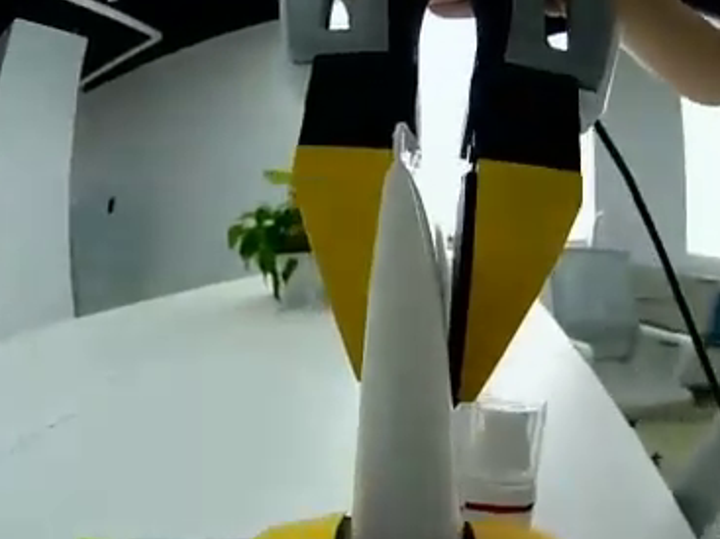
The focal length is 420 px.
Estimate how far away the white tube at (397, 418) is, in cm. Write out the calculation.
Real span ≈ 1.7 cm
Edges: (359, 415), (449, 422)
Span in pixels = √((449 − 359)² + (422 − 415)²) = 90 px
Distance from the camera = focal length × real span ÷ span in pixels = 420 × 1.7 ÷ 90 = 7.9 cm
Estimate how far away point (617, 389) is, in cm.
147.2
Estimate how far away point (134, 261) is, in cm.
272.4
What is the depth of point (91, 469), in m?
0.262
